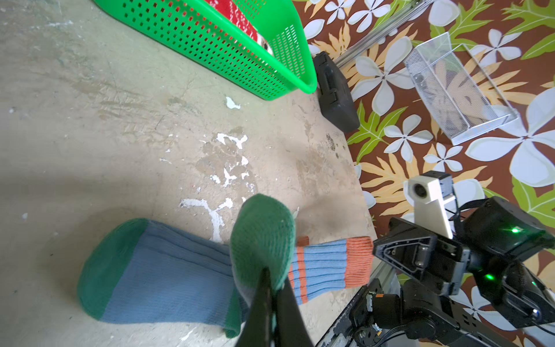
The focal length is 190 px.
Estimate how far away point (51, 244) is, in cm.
13.9
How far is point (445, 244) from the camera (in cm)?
26.3
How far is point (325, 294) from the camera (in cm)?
35.6
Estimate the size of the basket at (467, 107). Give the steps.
Real span ~ 28.6 cm
Edges: (420, 44), (487, 131)
Span in the image = sqrt((487 - 420)**2 + (131 - 44)**2) = 110 px
